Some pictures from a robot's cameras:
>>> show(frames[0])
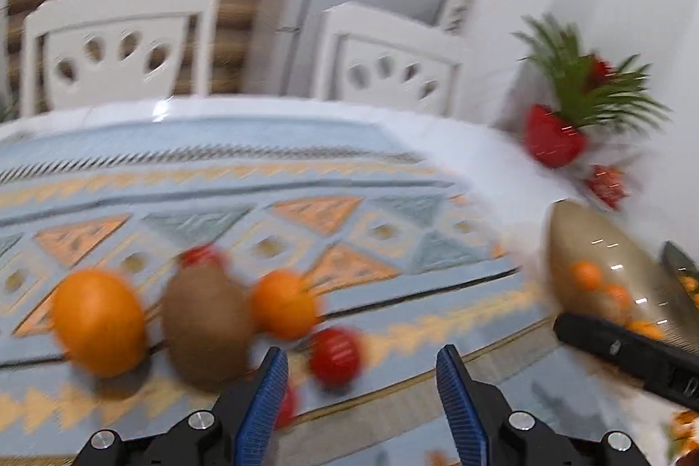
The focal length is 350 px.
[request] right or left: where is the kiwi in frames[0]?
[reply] left
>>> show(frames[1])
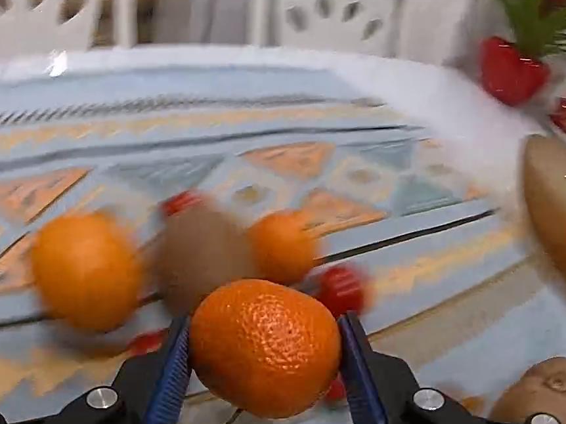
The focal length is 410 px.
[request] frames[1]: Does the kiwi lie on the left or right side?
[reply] right
